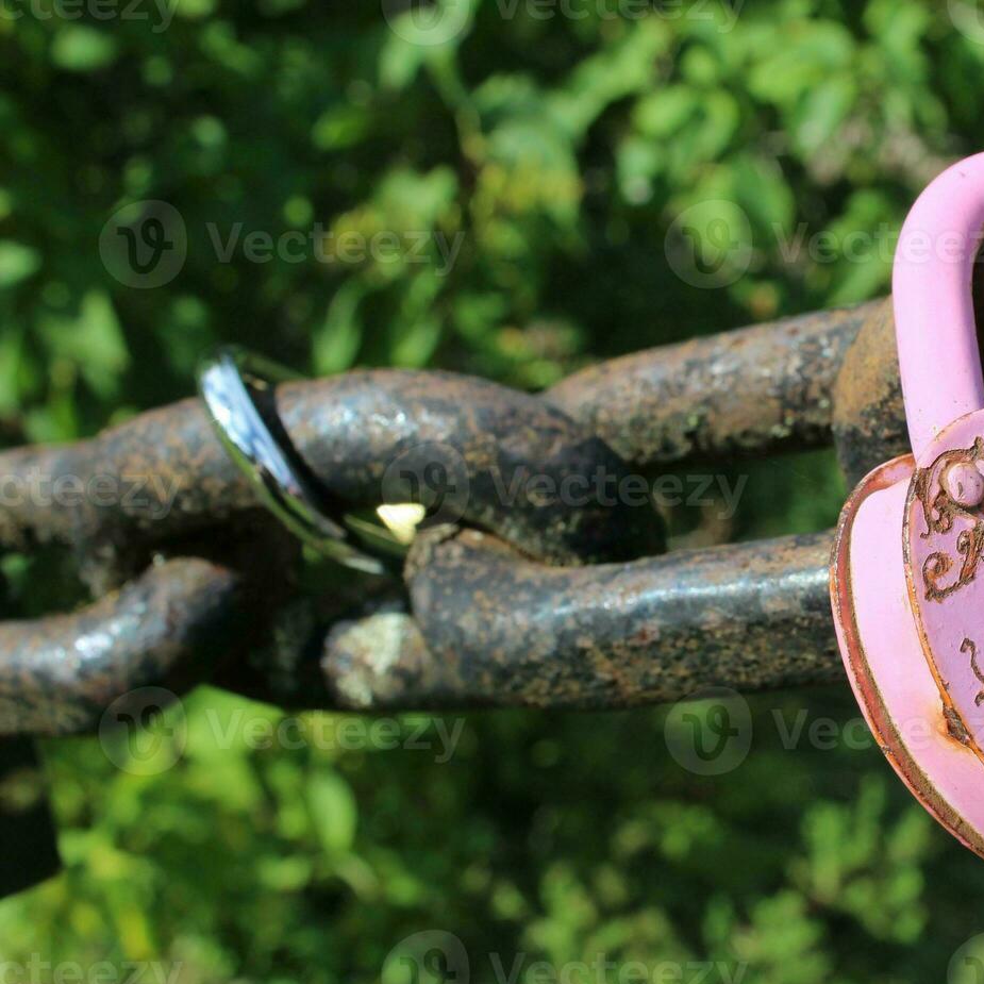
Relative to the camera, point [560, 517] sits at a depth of 34 centimeters.
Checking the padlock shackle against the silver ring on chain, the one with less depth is the padlock shackle.
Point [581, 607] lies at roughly 32 centimeters from the camera.
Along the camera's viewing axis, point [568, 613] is 32 centimeters out.
